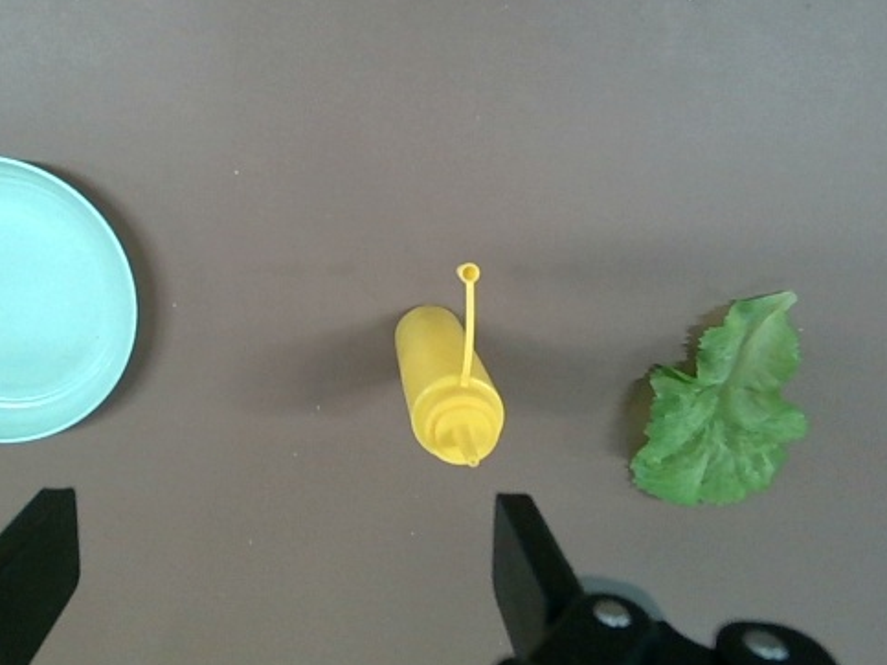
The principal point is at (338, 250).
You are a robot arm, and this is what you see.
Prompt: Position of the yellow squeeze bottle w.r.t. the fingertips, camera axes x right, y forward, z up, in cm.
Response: [6.8, 19.0, -1.6]

